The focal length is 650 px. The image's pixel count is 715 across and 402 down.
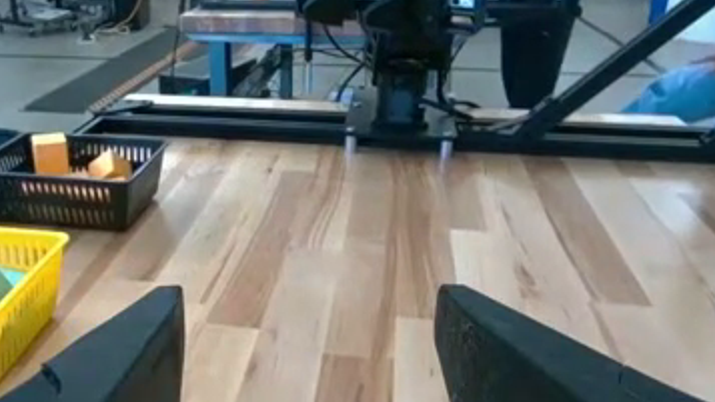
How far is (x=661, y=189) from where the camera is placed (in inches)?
26.91

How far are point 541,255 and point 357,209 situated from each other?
16.3 centimetres

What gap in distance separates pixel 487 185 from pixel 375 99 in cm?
21.4

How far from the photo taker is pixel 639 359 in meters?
0.427

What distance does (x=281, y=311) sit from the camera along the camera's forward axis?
0.448 m

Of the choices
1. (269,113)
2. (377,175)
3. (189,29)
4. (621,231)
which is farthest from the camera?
(189,29)

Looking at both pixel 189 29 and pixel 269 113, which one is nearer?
pixel 269 113

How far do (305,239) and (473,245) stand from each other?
0.139m

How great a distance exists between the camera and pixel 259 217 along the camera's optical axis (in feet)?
1.913

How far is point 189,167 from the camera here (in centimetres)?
68.3

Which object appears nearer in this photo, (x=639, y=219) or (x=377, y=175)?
(x=639, y=219)

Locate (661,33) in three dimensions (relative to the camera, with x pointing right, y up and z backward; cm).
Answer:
(31.1, 17.5, -72.5)

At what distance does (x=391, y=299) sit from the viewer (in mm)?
474

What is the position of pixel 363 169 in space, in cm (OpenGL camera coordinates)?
(0.4, 3.4, -69.9)

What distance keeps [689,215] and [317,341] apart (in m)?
0.392

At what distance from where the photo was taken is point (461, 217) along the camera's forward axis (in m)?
0.605

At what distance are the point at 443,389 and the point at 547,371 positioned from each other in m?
0.325

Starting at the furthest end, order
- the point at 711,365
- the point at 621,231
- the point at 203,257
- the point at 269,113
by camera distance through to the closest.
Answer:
the point at 269,113 → the point at 621,231 → the point at 203,257 → the point at 711,365

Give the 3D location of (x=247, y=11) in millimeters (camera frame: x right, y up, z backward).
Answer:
(-298, 510, -1718)

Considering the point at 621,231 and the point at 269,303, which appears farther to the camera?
the point at 621,231

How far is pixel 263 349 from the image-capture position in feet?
1.341

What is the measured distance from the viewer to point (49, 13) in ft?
15.796

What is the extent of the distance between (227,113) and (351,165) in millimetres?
208
